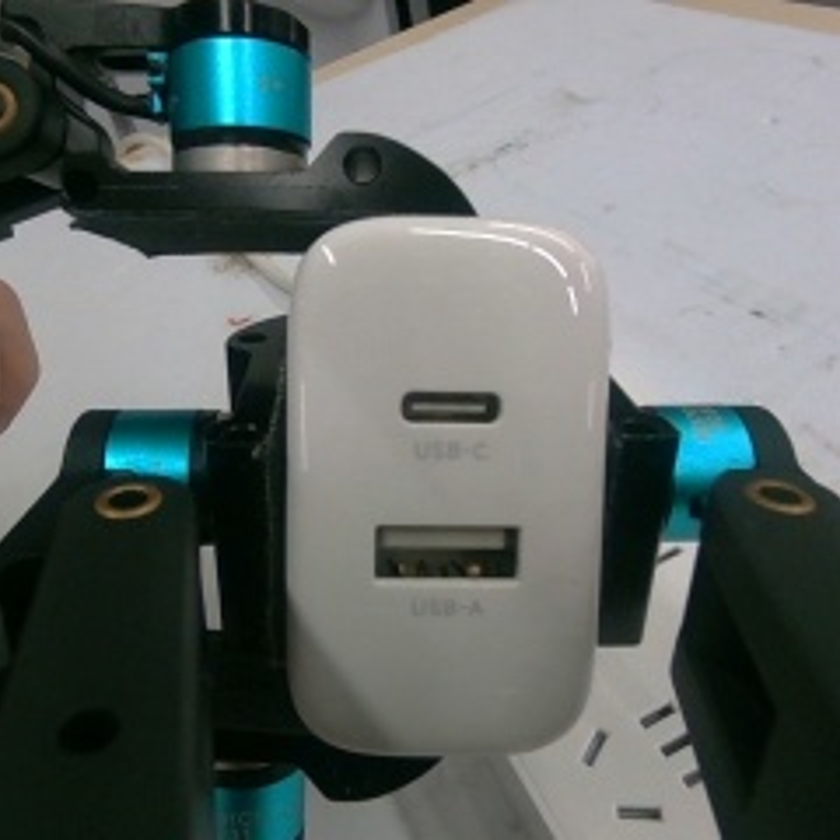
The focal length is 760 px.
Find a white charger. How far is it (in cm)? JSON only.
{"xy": [449, 306], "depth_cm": 7.0}
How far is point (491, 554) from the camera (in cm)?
7.3
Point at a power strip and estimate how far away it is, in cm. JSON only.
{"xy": [614, 785], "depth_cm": 14.3}
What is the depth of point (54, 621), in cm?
5.8
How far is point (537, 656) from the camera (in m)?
0.08
